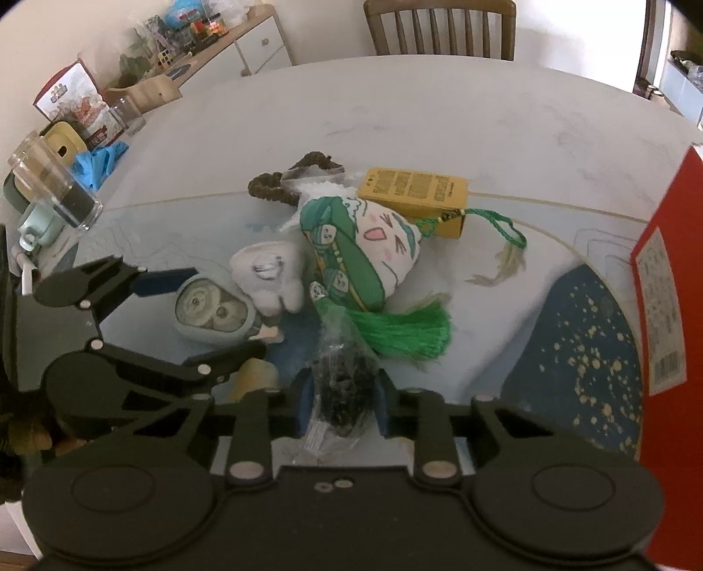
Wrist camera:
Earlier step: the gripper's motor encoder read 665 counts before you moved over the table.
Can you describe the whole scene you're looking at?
A table with a pale, marble-like top and blue patterned areas holds a small pile of items, including a green and white ornament with a tassel, a yellow box and a clear plastic packet with dark contents. Black gripper parts fill the foreground and another black device comes in from the left. A wooden chair and a cluttered white cabinet are in the background, and something large and red stands at the right edge.
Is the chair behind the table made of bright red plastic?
No, it looks wooden.
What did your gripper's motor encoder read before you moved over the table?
665 counts
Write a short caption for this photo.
A black gripper reaches over a cluster of small items on a marble-patterned table.
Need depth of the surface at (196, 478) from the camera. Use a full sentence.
The surface at (196, 478) is at a depth of 50 mm.
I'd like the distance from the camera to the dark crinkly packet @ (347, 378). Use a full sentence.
The dark crinkly packet @ (347, 378) appears at a camera distance of 125 mm.
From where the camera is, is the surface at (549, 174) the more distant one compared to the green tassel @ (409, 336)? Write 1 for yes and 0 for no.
1
